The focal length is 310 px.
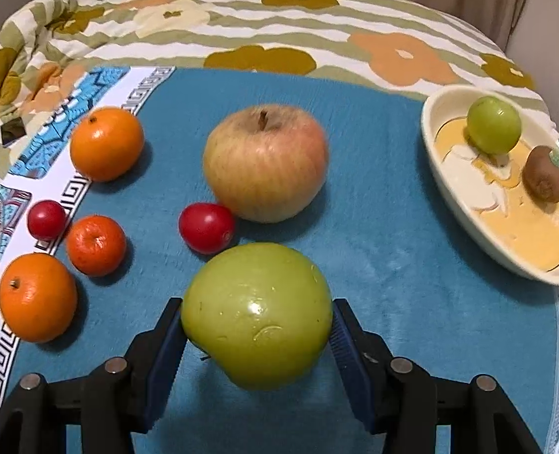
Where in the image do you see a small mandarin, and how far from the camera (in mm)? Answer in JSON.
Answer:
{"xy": [95, 245], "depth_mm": 156}

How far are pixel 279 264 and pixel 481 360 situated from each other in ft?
0.510

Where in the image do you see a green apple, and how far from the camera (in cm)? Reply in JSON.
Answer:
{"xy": [258, 314], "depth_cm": 8.9}

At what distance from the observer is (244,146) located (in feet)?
0.488

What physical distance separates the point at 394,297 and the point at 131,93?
0.310 meters

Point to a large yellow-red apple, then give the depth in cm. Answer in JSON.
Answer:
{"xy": [265, 163], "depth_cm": 14.7}

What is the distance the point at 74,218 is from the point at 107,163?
0.054m

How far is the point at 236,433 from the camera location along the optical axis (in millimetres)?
132

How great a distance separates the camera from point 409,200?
0.672 feet

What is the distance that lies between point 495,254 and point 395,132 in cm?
13.5

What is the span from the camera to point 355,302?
0.170 metres

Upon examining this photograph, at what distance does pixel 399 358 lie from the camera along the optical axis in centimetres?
7.6

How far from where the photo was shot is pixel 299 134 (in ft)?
0.496

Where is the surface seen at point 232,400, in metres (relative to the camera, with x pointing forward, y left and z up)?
(0.142, 0.023, -0.092)

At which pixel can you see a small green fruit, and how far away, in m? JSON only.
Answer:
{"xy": [493, 125], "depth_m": 0.194}

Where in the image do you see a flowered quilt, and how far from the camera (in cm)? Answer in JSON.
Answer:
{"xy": [255, 24], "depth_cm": 73.0}

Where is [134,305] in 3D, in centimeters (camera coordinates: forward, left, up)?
(16.7, 8.8, -4.8)

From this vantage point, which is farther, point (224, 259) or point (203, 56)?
point (203, 56)

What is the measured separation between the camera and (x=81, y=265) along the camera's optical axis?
0.507 feet

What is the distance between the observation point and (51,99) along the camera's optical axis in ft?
2.016

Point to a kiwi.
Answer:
(545, 180)

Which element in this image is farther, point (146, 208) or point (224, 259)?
point (146, 208)
